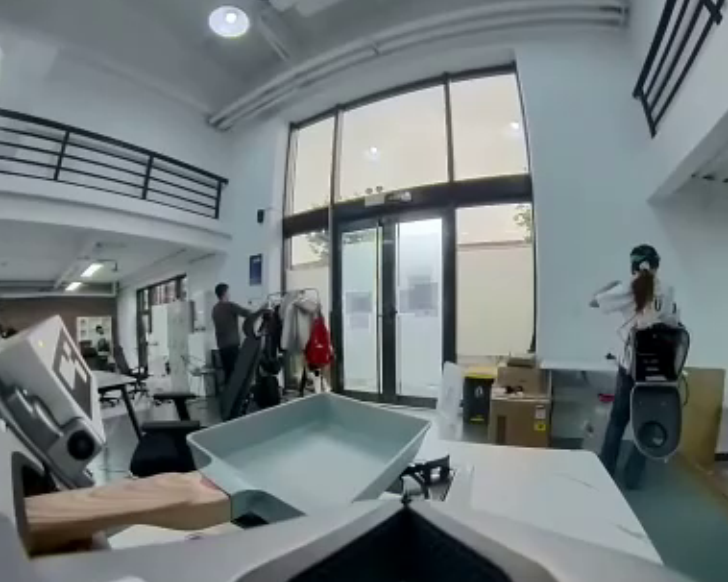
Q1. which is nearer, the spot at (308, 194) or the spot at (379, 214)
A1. The spot at (379, 214).

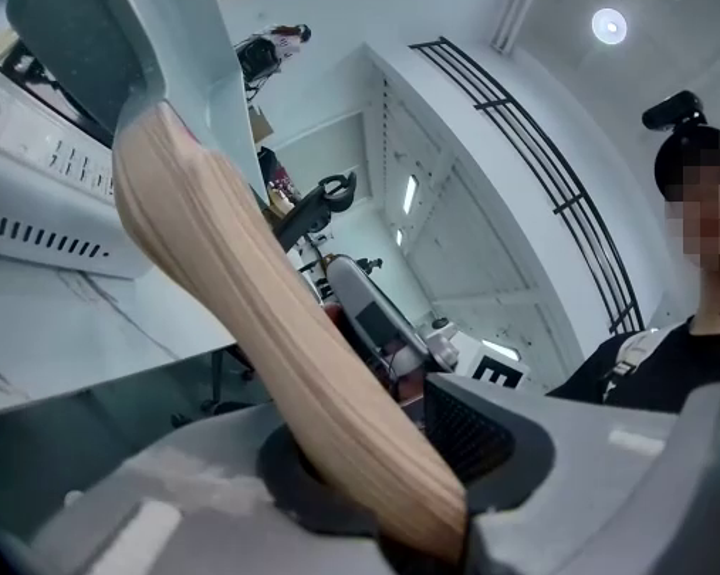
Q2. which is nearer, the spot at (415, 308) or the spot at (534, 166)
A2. The spot at (534, 166).

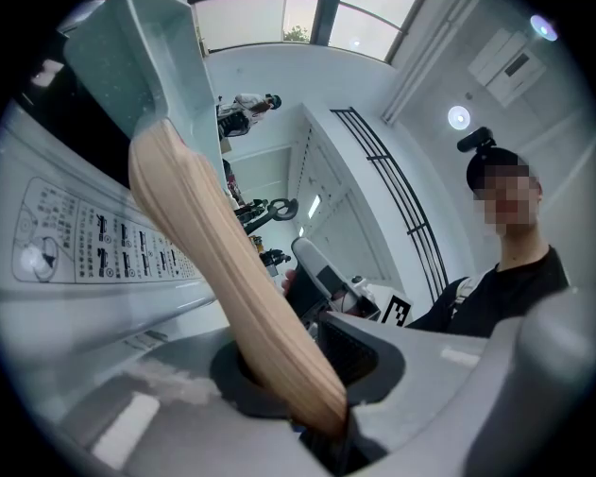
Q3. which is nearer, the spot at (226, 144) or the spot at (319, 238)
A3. The spot at (226, 144).

